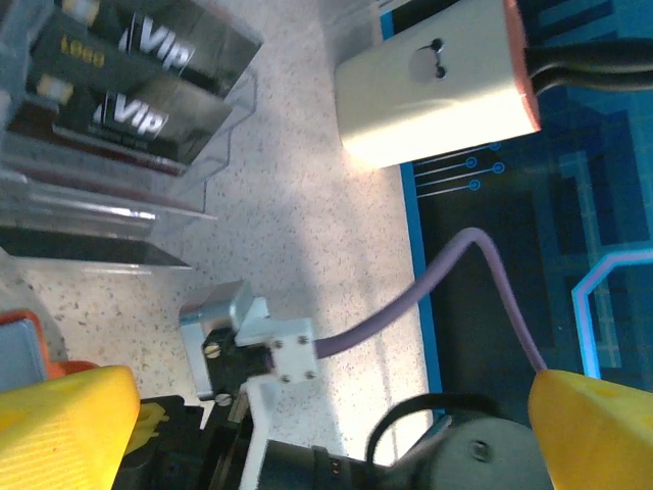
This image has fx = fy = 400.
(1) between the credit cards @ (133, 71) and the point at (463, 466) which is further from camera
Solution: the credit cards @ (133, 71)
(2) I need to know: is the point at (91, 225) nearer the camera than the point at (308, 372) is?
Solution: no
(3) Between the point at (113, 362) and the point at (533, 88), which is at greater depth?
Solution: the point at (533, 88)
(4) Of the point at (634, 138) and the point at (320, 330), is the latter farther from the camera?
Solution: no
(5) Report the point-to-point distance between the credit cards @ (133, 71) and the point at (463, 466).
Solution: 197 millimeters
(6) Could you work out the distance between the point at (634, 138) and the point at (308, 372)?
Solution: 590 millimeters
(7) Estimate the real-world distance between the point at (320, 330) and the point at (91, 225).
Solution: 236 millimeters
